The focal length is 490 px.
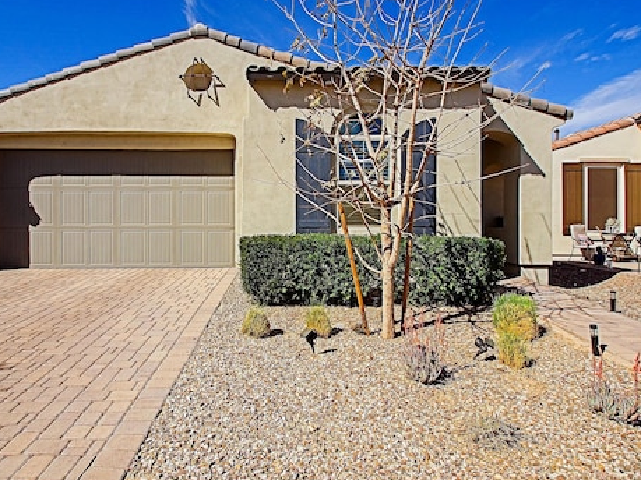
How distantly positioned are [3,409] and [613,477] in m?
4.01

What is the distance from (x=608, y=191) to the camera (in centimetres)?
1415

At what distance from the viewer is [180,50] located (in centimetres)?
1024

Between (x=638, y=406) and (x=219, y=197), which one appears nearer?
(x=638, y=406)

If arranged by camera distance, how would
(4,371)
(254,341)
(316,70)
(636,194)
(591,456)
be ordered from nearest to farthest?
(591,456) → (4,371) → (254,341) → (316,70) → (636,194)

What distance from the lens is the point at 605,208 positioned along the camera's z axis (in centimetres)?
1415

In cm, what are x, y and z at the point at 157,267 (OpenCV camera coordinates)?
(-379, 63, 1110)

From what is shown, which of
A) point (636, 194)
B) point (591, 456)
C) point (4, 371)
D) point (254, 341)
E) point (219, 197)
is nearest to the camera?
point (591, 456)

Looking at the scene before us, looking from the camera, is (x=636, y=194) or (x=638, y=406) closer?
(x=638, y=406)

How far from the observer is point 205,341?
533 centimetres

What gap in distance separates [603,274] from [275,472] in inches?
392

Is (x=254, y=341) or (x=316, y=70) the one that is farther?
(x=316, y=70)

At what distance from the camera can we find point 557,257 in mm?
13994

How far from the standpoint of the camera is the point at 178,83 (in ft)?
33.8

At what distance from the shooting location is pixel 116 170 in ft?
36.0

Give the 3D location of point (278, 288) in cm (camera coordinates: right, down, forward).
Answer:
(-60, 68, 694)

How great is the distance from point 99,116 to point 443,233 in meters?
7.55

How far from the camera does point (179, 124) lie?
34.1ft

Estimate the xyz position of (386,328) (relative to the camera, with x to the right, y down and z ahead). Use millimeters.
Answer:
(700, 958, 5382)

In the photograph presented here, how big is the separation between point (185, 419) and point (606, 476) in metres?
2.60

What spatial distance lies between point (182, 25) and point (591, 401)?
10049 millimetres

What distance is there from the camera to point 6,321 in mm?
6066

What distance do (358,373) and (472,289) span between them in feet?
10.4
